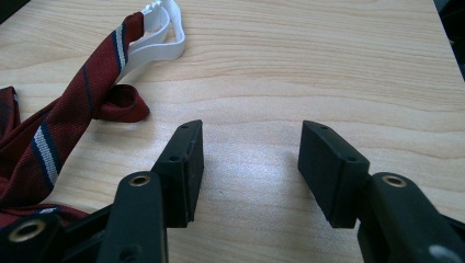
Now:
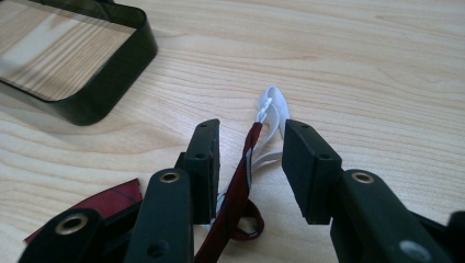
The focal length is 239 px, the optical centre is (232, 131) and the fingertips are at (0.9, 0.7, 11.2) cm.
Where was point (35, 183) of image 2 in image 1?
out of view
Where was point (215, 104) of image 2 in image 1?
[112, 22]
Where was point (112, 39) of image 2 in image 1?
out of view
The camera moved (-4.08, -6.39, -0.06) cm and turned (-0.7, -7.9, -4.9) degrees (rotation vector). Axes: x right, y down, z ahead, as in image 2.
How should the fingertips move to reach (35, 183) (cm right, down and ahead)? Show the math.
Match in image 1: out of view, so can't triangulate
Depth: about 15.1 cm
Right of the camera = (x - centre x) * depth / focal length = (35 - 232) * 15.1 / 239 = -12.4 cm
Down from the camera = (y - centre y) * depth / focal length = (183 - 131) * 15.1 / 239 = 3.3 cm
From the fingertips = (right, down, depth) - fingertips = (-12.4, 3.3, 15.1) - (0.9, 0.7, 11.2) = (-13.3, 2.6, 3.9) cm
Is that point where the fingertips would close? no
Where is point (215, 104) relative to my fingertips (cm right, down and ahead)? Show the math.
Match in image 1: (112, 22)
Lens distortion: small
Corrected for the turn = (112, 22) rotated by (0.7, 7.9, 4.9) degrees = (159, 16)
Shift in y = 16 - 104 = -88 px
Pixels from centre = 16 - 131 = -115 px
Depth = (focal length * move down - pixels from centre * move ahead) / shift = (239 * (-6.39) - (-115) * (-0.06)) / (-88) = (-1527.21 - 6.9) / (-88) = -1534.11 / (-88) = 17.4 cm
Right of the camera = (x - centre x) * depth / focal length = (215 - 232) * 17.4 / 239 = -1.2 cm
Down from the camera = (y - centre y) * depth / focal length = (104 - 131) * 17.4 / 239 = -2.0 cm
From the fingertips = (right, down, depth) - fingertips = (-1.2, -2.0, 17.4) - (0.9, 0.7, 11.2) = (-2.1, -2.7, 6.2) cm
Is that point where the fingertips would close? no
